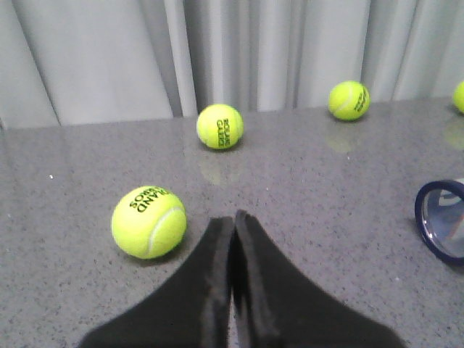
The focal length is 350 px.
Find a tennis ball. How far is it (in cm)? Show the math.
Position in the image: (148, 220)
Opposite edges: (112, 222), (185, 222)
Size in the image = 185 - 112 = 73 px
Actual size ≈ 6.7 cm
Depth = focal length · actual size / size in the image = 350 · 6.7 / 73 = 32.1 cm
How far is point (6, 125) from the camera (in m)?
0.624
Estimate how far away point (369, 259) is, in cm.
33.7
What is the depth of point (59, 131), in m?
0.618
